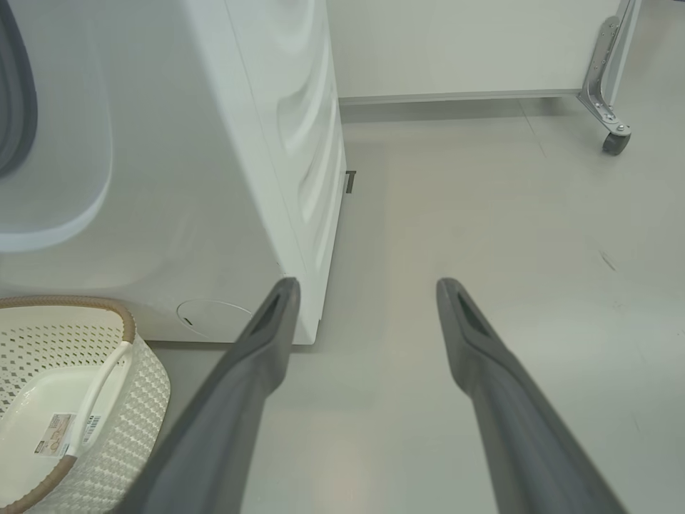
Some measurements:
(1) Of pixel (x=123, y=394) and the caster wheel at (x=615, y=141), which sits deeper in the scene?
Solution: The caster wheel at (x=615, y=141) is further away.
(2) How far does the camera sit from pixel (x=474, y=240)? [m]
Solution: About 0.599 m from the camera.
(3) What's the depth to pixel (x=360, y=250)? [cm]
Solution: Maybe 60.8 cm.
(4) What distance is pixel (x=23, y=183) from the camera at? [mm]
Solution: About 311 mm.
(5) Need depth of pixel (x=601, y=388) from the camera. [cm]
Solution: Somewhere near 41.2 cm.
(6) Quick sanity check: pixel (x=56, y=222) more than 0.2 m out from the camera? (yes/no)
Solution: yes
